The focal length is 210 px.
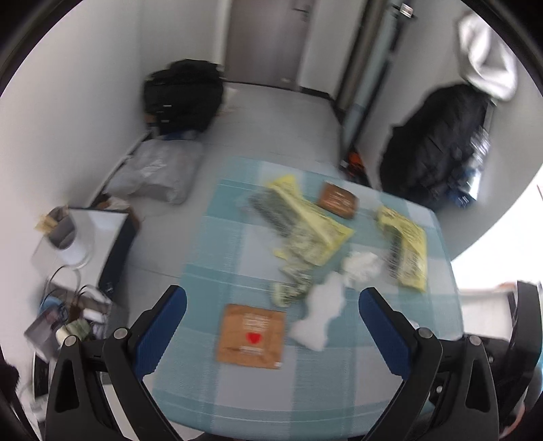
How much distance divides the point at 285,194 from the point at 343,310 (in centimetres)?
16.5

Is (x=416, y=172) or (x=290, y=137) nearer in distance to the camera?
(x=416, y=172)

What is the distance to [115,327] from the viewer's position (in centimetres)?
42.6

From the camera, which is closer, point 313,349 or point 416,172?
point 313,349

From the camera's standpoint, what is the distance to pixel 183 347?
6.82 inches

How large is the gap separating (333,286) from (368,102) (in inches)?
35.79

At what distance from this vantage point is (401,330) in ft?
0.215

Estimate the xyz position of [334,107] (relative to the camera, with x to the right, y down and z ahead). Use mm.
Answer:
(641, -1254, 1788)

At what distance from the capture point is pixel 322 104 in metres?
1.827

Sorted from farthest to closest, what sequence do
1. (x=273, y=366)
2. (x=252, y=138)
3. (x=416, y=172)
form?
1. (x=252, y=138)
2. (x=416, y=172)
3. (x=273, y=366)

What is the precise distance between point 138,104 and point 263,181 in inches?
39.09

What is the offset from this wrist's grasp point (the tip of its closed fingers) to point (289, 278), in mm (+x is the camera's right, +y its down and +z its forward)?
(22, 20, 110)

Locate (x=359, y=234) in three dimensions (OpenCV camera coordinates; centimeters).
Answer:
(13.3, 0.4, 29.6)

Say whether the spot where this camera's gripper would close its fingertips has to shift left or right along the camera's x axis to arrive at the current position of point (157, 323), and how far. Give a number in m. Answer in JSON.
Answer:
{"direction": "left", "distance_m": 0.047}

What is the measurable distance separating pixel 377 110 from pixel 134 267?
1329mm

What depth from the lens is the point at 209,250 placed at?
242 mm

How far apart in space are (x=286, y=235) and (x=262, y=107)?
161.7 cm

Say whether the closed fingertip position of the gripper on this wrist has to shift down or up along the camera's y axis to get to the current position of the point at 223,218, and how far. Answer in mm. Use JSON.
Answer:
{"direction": "up", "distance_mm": 52}

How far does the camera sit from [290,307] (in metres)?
0.220

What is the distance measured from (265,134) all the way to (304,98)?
103.6 centimetres

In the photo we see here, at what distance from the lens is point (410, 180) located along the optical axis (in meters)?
0.465

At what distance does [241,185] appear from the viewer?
1.020 feet

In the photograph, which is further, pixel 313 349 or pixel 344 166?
pixel 344 166

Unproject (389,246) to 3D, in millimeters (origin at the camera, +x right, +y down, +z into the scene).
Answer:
(188, 24, 294)

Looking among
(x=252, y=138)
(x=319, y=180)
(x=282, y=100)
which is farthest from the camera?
(x=282, y=100)

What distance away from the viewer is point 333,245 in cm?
25.1

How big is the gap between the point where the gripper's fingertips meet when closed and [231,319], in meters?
0.094
